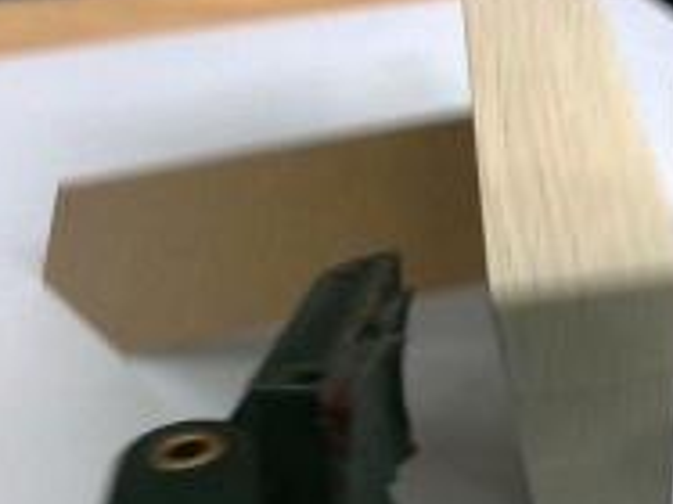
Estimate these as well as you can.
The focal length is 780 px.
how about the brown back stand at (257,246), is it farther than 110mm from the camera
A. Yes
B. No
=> A.
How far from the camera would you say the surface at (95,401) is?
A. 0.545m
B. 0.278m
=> B.
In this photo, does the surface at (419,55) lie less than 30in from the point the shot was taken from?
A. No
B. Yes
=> B.
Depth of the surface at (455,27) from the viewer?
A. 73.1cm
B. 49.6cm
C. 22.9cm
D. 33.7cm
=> B.
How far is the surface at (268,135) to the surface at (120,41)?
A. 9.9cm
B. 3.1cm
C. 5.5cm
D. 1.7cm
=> A.
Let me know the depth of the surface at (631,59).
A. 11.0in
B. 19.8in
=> B.
